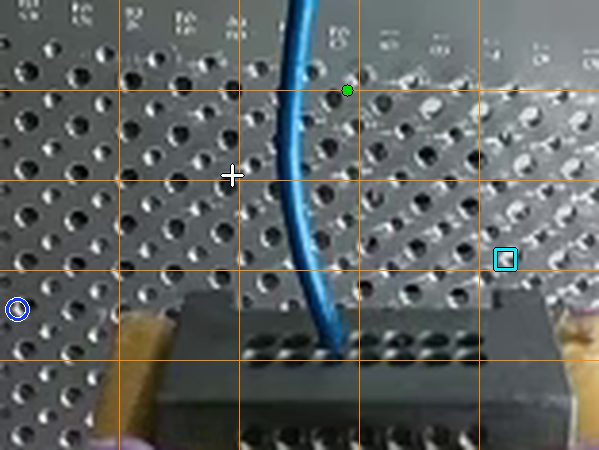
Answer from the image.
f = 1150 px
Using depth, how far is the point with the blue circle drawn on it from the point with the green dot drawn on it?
The straight-line distance between the point with the blue circle drawn on it and the point with the green dot drawn on it is 0.167 m.
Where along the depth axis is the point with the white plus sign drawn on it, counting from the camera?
The camera is separated from the point with the white plus sign drawn on it by 0.467 m.
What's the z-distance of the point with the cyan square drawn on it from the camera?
Looking through the camera, the point with the cyan square drawn on it is about 0.476 m away.
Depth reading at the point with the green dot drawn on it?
The depth of the point with the green dot drawn on it is 0.454 m.
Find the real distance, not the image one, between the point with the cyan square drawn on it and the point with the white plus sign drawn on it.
Measured point to point, the point with the cyan square drawn on it and the point with the white plus sign drawn on it are 0.118 m apart.
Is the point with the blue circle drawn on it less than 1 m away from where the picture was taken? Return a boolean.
True
